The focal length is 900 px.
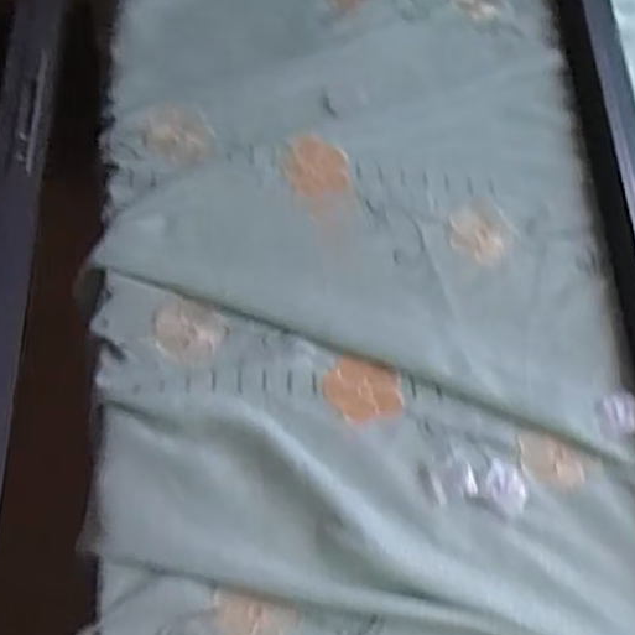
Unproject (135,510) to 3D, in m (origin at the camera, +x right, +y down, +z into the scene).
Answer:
(-0.134, 0.142, 0.654)

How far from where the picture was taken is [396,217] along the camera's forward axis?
803 mm

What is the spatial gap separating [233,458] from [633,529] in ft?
1.006

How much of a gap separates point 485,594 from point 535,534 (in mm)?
64

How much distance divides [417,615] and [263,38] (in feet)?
1.801

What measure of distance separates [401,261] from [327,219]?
0.074 metres

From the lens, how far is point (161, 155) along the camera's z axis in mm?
806

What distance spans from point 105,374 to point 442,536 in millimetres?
286

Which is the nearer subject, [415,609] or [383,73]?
[415,609]

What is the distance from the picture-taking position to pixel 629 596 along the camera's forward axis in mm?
667

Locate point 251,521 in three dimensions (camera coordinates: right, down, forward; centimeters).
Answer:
(-4.9, 15.0, 66.0)

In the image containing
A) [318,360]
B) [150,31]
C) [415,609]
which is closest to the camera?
[415,609]

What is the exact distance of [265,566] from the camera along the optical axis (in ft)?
2.112

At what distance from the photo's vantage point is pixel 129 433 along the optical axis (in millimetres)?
678

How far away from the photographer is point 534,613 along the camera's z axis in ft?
2.121

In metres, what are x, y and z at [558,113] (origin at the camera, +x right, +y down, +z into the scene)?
(0.232, -0.197, 0.887)

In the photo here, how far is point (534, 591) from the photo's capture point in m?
0.655

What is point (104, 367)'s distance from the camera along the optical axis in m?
0.709

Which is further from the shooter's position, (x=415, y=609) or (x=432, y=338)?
(x=432, y=338)

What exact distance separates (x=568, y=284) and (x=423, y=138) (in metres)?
0.198

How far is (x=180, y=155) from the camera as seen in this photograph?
80.8cm

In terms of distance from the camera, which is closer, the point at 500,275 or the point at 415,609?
the point at 415,609

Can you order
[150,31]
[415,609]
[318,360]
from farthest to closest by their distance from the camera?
1. [150,31]
2. [318,360]
3. [415,609]
